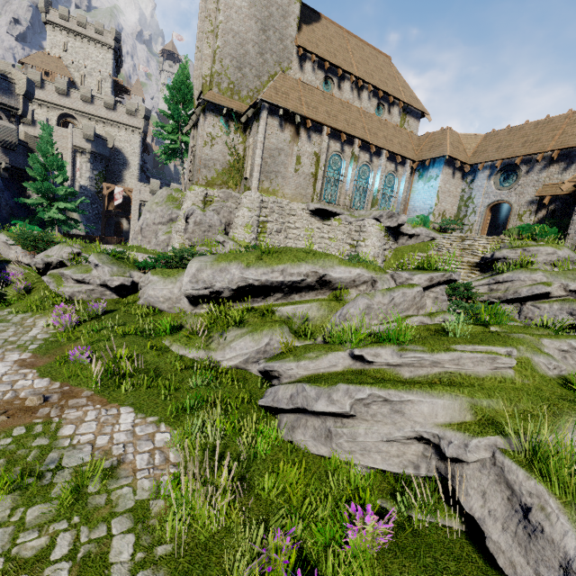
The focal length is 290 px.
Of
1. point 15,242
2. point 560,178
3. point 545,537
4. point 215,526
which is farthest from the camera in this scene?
point 560,178

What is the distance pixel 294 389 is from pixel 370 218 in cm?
1568

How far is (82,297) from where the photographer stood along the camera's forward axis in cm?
1208

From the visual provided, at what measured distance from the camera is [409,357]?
5535 millimetres

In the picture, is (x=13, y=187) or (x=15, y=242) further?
(x=13, y=187)

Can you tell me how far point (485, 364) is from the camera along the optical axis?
5203 millimetres

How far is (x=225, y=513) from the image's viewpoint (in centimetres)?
440

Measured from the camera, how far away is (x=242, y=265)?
1010cm

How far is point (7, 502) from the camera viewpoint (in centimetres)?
400

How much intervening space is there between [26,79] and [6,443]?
127ft

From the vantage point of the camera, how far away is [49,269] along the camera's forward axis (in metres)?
13.5

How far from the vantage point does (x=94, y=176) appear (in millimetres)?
44125

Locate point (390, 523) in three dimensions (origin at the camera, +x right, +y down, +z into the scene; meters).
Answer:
(1.49, 3.44, 4.21)

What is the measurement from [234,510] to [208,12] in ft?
91.6

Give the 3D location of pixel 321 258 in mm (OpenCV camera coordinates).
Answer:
(1193, -1034, 10180)

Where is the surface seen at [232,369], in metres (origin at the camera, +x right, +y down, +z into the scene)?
(-1.70, 2.51, 8.87)

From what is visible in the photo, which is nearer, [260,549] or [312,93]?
[260,549]

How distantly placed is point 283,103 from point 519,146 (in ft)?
58.9

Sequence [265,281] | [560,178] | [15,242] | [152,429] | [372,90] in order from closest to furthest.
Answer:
[152,429], [265,281], [15,242], [560,178], [372,90]

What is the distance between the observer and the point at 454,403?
4621 millimetres

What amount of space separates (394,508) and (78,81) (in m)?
74.9

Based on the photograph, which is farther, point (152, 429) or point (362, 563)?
point (152, 429)

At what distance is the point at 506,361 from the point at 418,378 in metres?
1.49
